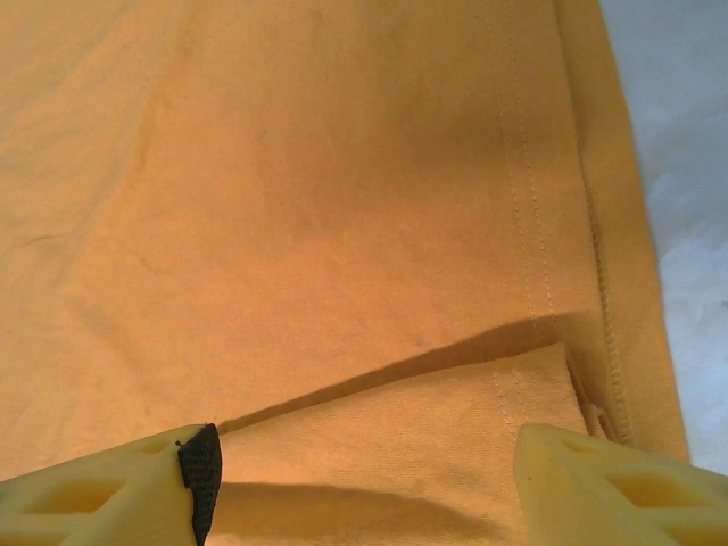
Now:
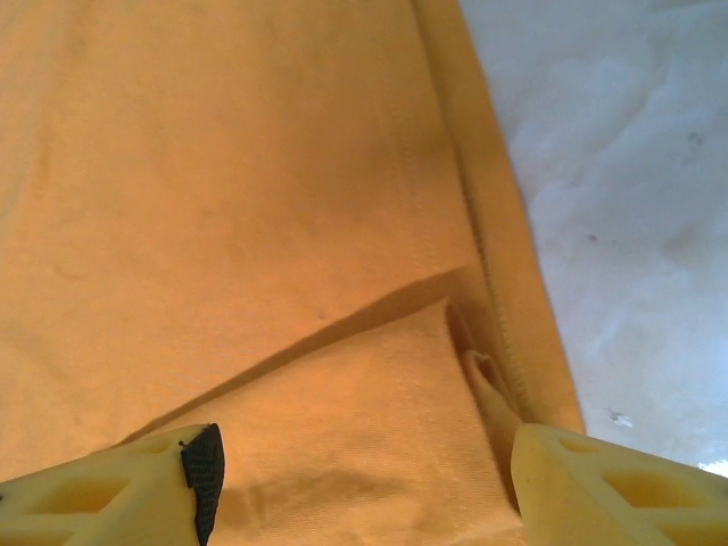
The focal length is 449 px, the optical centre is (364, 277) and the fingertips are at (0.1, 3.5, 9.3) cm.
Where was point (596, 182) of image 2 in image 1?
out of view
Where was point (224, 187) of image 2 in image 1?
[326, 199]
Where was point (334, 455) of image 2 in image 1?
[422, 485]
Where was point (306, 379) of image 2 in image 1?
[401, 404]
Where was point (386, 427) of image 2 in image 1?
[485, 466]
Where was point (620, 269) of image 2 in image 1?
out of view
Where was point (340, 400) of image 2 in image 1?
[436, 431]
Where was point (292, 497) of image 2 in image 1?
[371, 520]
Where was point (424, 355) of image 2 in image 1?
[540, 399]
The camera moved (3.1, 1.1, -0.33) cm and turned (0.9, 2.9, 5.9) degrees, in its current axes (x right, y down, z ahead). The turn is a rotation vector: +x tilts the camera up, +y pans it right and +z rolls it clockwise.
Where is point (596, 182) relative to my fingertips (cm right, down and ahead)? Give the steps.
In image 1: out of view, so can't triangulate
Depth by eye ≈ 14.0 cm
Right of the camera = (x - centre x) × depth / focal length = (596 - 364) × 14.0 / 449 = 7.2 cm
Down from the camera = (y - centre y) × depth / focal length = (182 - 277) × 14.0 / 449 = -3.0 cm
From the fingertips = (right, down, depth) - fingertips = (7.2, -3.0, 14.0) - (0.1, 3.5, 9.3) = (7.1, -6.5, 4.7) cm
If I closed now, would that point be between the fingertips? no
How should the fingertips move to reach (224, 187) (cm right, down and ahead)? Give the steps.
In image 1: (326, 199)
Lens distortion: small
Without the rotation = (326, 199) rotated by (-0.9, -2.9, -5.9) degrees = (296, 211)
Disparity in x = 296 - 224 = 72 px
Pixels from centre = 296 - 364 = -68 px
Depth = (focal length × move right - pixels from centre × move ahead) / disparity = (449 × 3.1 - (-68) × (-0.33)) / 72 = (1391.9 - 22.44) / 72 = 1369.46 / 72 = 19.0 cm
Right of the camera = (x - centre x) × depth / focal length = (224 - 364) × 19.0 / 449 = -5.9 cm
Down from the camera = (y - centre y) × depth / focal length = (187 - 277) × 19.0 / 449 = -3.8 cm
From the fingertips = (right, down, depth) - fingertips = (-5.9, -3.8, 19.0) - (0.1, 3.5, 9.3) = (-6.0, -7.3, 9.7) cm
If I closed now, would that point be between the fingertips? no
